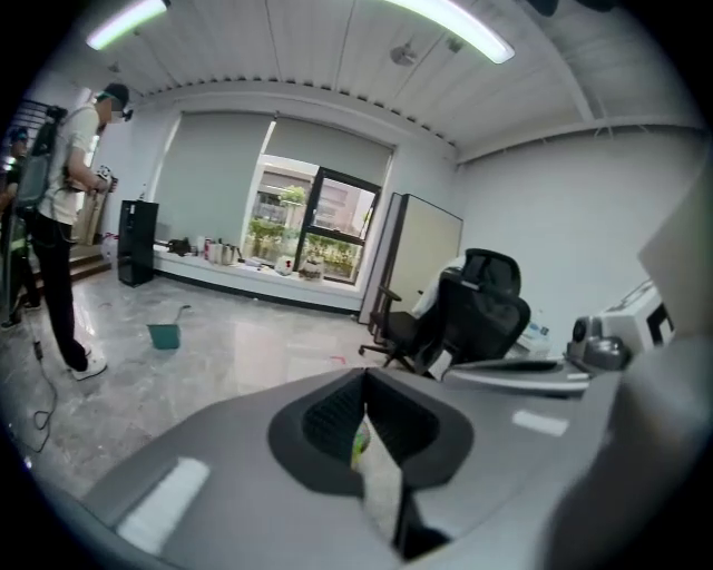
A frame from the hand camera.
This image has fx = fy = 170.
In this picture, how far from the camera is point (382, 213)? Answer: Roughly 1.900 meters.
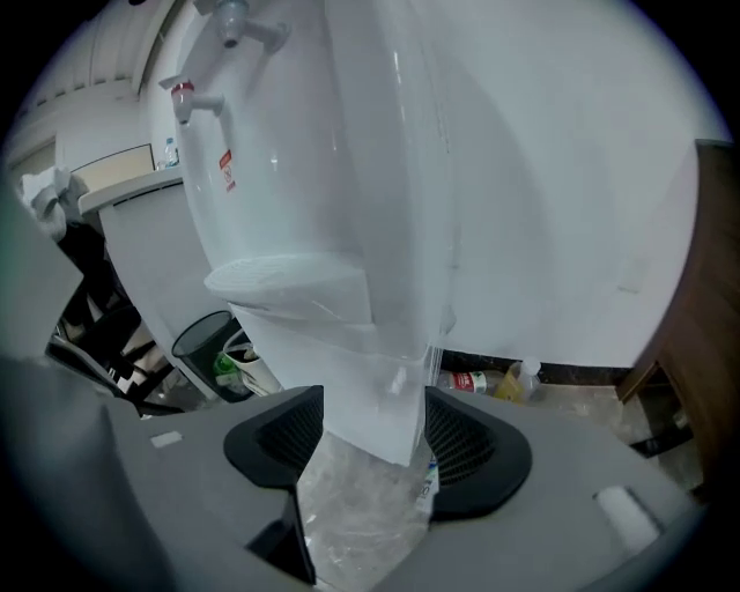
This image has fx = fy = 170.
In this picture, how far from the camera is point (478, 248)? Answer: Roughly 0.280 meters.
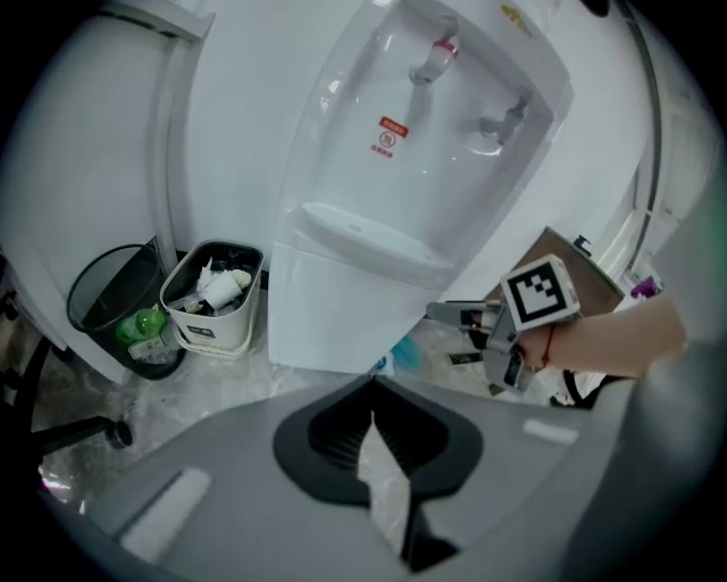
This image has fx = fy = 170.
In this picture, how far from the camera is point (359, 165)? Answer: Roughly 0.172 meters.
